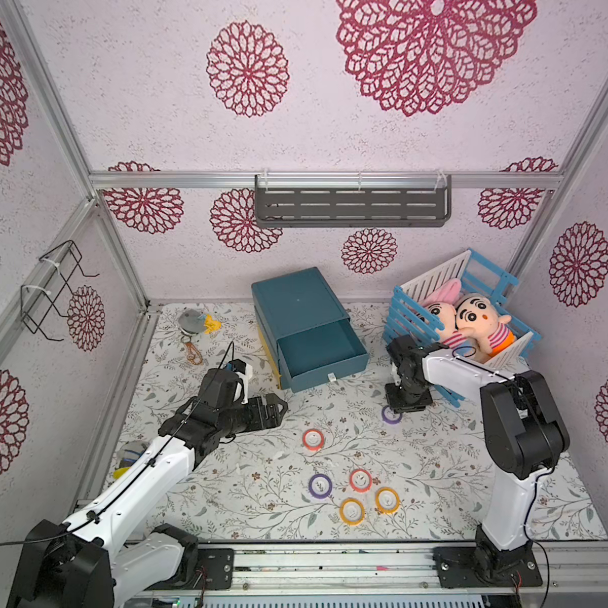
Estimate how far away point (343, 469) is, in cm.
89.0
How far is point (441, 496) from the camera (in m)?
0.85
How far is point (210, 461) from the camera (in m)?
0.90
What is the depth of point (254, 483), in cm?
87.1
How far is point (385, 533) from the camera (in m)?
0.80
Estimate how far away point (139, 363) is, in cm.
110.8
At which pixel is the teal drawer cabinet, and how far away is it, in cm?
(308, 334), 86.4 cm
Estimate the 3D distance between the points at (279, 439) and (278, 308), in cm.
32.5
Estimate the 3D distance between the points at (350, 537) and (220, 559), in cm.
27.3
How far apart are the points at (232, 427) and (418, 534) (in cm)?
46.7
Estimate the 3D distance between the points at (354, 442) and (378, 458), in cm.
6.8
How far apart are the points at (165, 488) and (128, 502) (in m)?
0.07
